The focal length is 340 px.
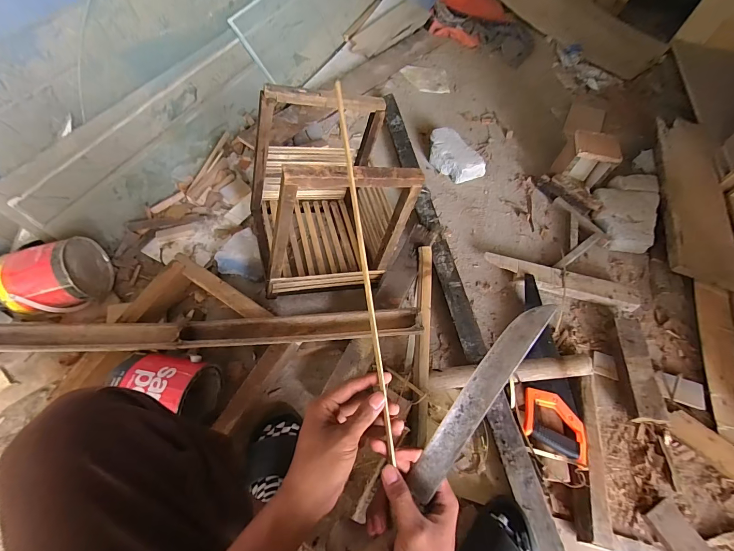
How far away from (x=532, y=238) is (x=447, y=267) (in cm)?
33.4

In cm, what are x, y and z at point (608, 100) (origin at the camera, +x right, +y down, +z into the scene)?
(96.5, -70.0, 134.3)

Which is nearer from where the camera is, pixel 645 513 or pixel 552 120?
pixel 645 513

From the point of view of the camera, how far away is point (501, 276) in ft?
3.10

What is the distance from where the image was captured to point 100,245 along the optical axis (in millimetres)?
883

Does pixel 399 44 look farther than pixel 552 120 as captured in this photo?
Yes

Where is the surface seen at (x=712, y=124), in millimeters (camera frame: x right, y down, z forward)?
(1223, -533, 1188)

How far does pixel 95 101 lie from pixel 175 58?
0.930ft

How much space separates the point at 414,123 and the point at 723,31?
1282 mm

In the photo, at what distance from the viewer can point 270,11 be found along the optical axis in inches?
48.24

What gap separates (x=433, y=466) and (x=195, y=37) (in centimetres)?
134.5

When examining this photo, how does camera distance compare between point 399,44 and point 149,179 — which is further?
point 399,44

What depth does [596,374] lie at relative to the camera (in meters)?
0.81

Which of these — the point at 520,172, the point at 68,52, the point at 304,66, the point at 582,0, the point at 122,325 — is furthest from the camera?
the point at 582,0

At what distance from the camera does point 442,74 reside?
1419 millimetres

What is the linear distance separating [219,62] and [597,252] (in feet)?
4.43

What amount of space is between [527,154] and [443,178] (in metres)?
0.36

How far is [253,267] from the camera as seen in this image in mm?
885

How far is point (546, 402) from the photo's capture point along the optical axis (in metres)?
0.73

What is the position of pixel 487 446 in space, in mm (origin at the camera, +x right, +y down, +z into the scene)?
(252, 357, 701)

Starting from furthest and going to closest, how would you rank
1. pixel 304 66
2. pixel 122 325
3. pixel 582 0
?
1. pixel 582 0
2. pixel 304 66
3. pixel 122 325

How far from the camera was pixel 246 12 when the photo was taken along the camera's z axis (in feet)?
3.85

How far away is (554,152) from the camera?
1.20 metres
